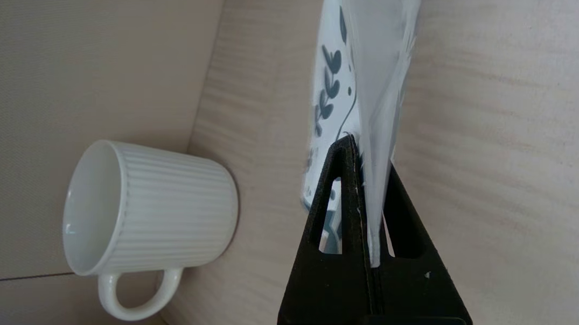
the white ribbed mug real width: 123 millimeters
